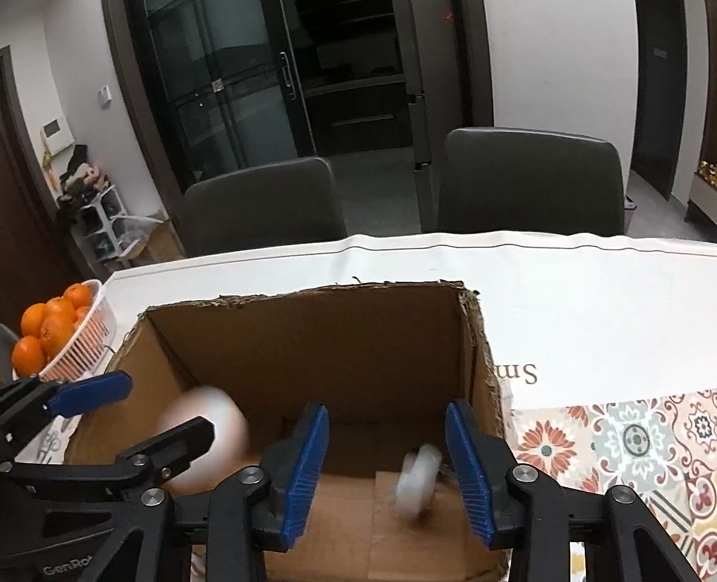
Estimate the distance from the camera to the point at (202, 519). Report lengths in inches. Tell me briefly.
Maybe 2.3 in.
The point at (202, 154) is how far from the camera? Report lengths in inches. Tell me briefly.
57.4 in.
Depth reading at the point at (524, 384)? Report lengths in inches. Tell me briefly.
Around 11.0 in.
